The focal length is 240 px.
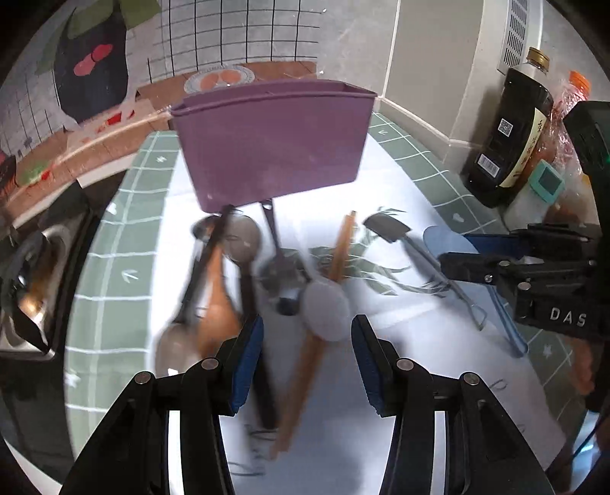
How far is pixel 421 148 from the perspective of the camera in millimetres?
301

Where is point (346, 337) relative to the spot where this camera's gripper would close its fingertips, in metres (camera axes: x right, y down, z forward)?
(0.027, 0.019, 0.019)

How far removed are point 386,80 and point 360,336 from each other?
48.3cm

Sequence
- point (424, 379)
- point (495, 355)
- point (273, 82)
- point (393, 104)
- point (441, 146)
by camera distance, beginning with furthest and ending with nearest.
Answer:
point (393, 104) > point (441, 146) > point (273, 82) > point (495, 355) > point (424, 379)

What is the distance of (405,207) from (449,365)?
0.558 feet

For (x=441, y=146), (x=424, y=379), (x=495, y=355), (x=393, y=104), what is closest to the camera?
(x=424, y=379)

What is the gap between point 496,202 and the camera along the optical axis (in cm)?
25.6

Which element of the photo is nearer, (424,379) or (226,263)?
(424,379)

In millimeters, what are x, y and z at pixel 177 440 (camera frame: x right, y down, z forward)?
(-80, 113, 95)

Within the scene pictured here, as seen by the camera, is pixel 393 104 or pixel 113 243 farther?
pixel 393 104

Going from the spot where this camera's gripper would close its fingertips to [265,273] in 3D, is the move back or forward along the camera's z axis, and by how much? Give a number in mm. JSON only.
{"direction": "forward", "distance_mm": 48}

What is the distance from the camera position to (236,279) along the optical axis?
174 mm

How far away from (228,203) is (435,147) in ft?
1.00

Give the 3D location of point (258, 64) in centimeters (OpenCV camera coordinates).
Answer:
(-7.8, -31.5, 28.1)

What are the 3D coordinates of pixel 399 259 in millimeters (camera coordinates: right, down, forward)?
(82, 2, 195)

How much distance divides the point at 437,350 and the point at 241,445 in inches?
5.79

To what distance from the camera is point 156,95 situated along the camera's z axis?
25.7 cm

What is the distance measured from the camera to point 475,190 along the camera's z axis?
275mm

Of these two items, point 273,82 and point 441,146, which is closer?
point 273,82

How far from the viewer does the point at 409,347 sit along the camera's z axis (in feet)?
0.48

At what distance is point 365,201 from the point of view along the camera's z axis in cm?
23.9

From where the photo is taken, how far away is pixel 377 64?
1.045 ft

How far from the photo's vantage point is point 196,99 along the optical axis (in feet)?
0.58

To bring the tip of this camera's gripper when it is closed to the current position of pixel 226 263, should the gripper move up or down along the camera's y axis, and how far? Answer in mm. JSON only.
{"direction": "up", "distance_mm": 30}

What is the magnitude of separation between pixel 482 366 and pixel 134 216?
0.36 metres

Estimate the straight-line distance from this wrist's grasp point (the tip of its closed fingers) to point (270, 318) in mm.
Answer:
36

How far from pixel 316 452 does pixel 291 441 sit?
1.7 centimetres
